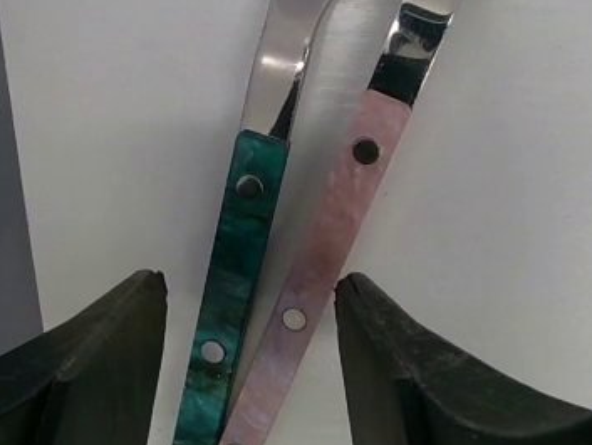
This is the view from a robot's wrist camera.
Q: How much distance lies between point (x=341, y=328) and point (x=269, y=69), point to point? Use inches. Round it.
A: approx. 2 in
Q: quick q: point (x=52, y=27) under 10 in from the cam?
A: yes
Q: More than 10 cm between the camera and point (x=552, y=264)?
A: yes
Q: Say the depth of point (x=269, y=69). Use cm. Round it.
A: approx. 15 cm
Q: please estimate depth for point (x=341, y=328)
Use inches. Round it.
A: approx. 5 in
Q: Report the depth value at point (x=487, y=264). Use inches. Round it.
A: approx. 6 in
